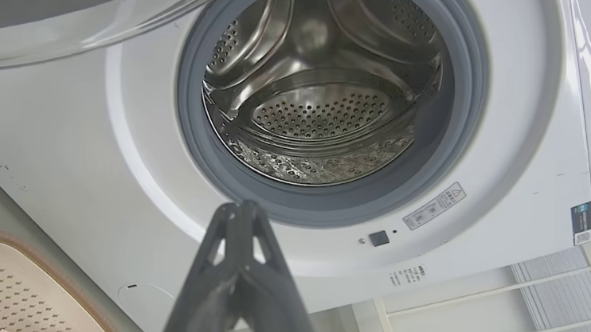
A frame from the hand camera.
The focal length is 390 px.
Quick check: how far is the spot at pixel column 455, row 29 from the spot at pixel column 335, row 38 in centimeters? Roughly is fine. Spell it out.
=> forty-one centimetres
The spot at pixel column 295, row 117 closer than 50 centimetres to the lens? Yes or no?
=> no
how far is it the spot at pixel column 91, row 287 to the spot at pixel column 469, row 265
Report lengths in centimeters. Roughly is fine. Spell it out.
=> sixty centimetres
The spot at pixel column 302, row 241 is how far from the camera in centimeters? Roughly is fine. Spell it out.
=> fifty-seven centimetres
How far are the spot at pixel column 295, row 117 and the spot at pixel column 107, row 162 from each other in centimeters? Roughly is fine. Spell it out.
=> forty-eight centimetres
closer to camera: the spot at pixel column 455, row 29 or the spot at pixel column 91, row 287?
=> the spot at pixel column 455, row 29
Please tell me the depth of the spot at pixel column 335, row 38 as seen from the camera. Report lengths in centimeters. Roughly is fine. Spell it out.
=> eighty-one centimetres
